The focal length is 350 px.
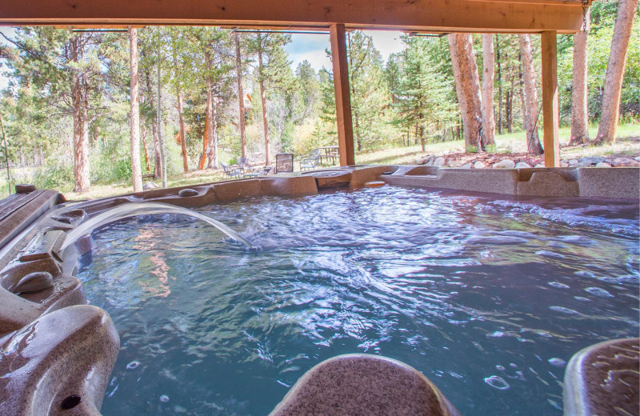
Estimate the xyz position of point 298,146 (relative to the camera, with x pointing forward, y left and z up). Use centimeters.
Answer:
(1809, 110, 316)

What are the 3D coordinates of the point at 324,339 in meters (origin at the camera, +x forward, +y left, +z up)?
(1.20, -0.02, -0.45)

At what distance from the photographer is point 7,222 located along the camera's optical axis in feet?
6.59

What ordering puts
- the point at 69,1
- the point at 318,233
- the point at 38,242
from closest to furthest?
1. the point at 38,242
2. the point at 318,233
3. the point at 69,1

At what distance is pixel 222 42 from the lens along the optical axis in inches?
499

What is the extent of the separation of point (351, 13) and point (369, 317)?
3.69 m

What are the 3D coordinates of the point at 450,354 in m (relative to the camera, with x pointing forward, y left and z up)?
(1.07, -0.40, -0.44)

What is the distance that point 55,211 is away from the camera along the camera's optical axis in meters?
2.79

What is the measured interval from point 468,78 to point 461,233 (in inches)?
236

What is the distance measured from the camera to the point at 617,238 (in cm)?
188

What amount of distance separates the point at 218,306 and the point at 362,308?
2.01 feet

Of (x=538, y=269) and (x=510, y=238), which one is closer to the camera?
(x=538, y=269)

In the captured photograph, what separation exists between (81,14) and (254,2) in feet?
5.20

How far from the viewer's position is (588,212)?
91.2 inches

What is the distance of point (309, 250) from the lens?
85.9 inches

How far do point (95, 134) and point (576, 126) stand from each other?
14.2 m

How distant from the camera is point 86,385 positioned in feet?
2.49

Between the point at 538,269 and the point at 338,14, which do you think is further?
the point at 338,14

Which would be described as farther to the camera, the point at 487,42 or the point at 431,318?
the point at 487,42

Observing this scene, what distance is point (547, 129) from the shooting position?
4371mm

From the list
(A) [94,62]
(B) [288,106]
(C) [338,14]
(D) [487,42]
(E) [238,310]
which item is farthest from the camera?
(B) [288,106]

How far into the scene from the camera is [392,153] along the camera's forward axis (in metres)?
12.7

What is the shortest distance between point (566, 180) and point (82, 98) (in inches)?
446
